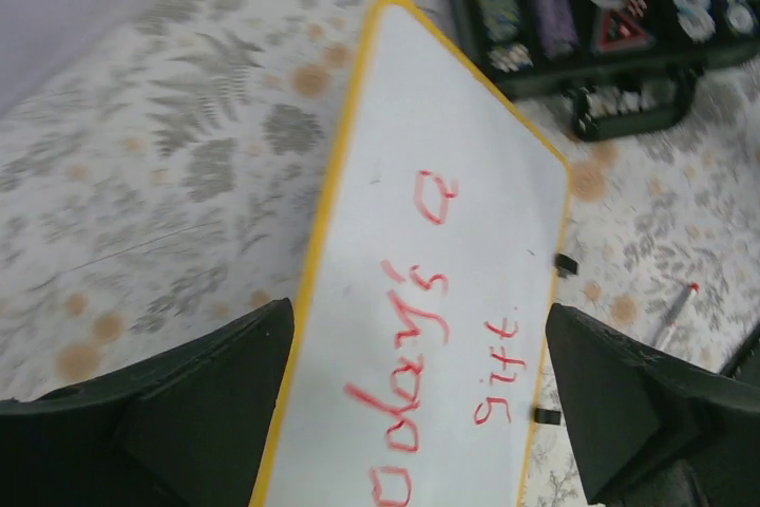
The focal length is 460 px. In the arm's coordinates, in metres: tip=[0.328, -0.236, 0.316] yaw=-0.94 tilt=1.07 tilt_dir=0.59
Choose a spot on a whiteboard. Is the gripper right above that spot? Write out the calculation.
Whiteboard: at (451, 137)
Going straight down, the gripper lands at: (404, 330)
Error right in the image ~ 0.030 m
Error up in the image ~ 0.128 m
Image right, in the arm's axes = (cos(yaw), sin(yaw)) = (cos(-0.94), sin(-0.94)) = (0.590, -0.808)
Image up, in the arm's axes = (-sin(yaw), cos(yaw)) = (0.808, 0.590)
Move = error right * image right + error up * image up = 0.030 * (0.590, -0.808) + 0.128 * (0.808, 0.590) = (0.121, 0.051) m
Goal = tip + move = (0.328, -0.236) + (0.121, 0.051) = (0.449, -0.185) m
Distance to move = sqrt(0.121**2 + 0.051**2) = 0.131 m
Lined up (within 0.02 m)? 0.131 >= 0.02, so no
